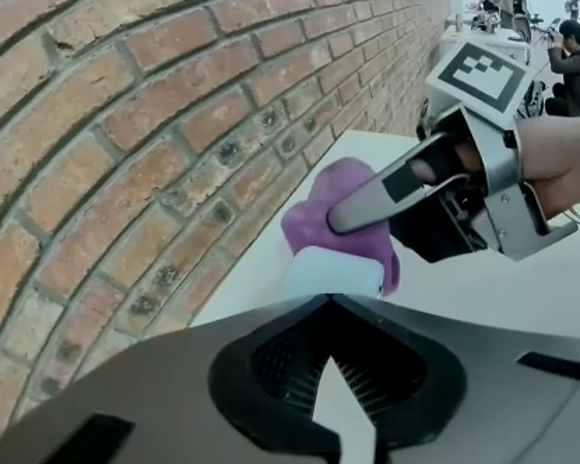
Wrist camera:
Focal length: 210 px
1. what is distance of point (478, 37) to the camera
about 733 mm
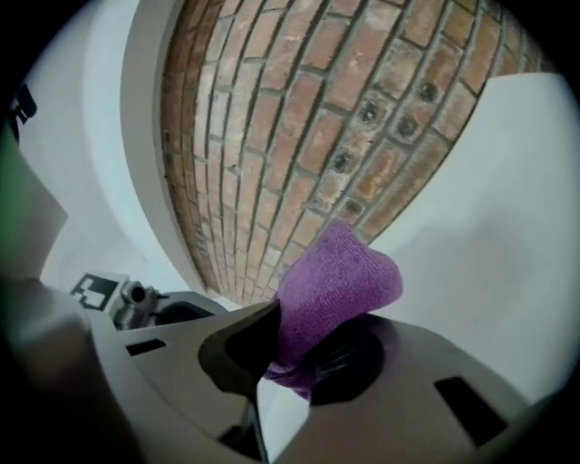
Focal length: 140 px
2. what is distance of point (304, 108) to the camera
about 183 mm
